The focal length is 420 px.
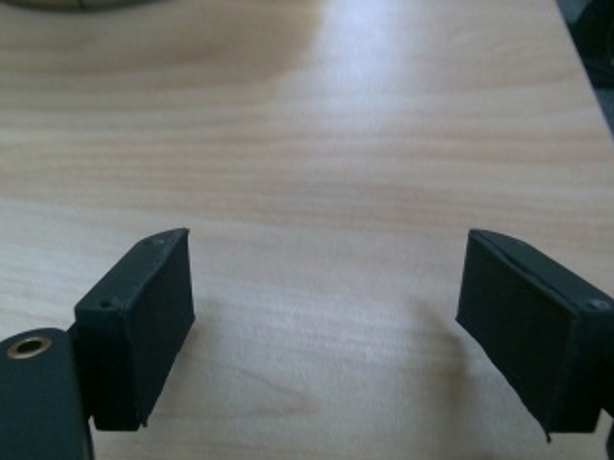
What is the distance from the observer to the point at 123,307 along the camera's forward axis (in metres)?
0.06

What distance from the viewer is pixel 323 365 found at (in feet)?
0.36

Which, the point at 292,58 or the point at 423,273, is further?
the point at 292,58

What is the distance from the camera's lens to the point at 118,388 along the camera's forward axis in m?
0.07

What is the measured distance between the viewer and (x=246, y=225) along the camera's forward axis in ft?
0.43

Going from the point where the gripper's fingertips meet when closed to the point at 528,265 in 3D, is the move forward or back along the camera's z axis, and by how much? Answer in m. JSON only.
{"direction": "back", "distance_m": 0.034}

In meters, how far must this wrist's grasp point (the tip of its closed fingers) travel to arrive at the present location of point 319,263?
0.01

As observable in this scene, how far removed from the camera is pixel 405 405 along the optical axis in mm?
105

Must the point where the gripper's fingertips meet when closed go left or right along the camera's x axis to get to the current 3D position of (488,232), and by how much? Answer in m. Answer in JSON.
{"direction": "right", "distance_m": 0.035}

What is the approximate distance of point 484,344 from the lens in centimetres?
8.7

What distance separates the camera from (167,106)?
15.8cm

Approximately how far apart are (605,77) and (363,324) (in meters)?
1.49

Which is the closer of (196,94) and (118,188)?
(118,188)

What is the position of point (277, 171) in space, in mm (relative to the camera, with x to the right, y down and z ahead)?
(-10, -20, 144)

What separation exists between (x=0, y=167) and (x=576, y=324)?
0.549ft

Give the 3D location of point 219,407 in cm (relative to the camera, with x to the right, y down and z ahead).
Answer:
(-2.2, 4.4, 10.2)

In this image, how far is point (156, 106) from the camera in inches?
6.22

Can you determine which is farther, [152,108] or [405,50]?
[405,50]

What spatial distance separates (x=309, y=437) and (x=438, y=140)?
0.363ft

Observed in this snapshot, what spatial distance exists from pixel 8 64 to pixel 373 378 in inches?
7.34

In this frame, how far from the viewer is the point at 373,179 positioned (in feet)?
0.47

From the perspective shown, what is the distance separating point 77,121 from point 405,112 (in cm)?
12.4

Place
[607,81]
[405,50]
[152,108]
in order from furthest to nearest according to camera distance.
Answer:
[607,81] → [405,50] → [152,108]

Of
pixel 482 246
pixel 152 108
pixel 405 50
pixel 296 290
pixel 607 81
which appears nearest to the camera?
pixel 482 246

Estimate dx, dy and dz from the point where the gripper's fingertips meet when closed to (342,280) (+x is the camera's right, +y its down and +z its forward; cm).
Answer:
(0.5, 0.6, 1.0)

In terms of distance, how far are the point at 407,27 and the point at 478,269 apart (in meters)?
0.14

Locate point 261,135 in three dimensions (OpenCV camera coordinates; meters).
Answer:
(-0.017, -0.035, 0.152)
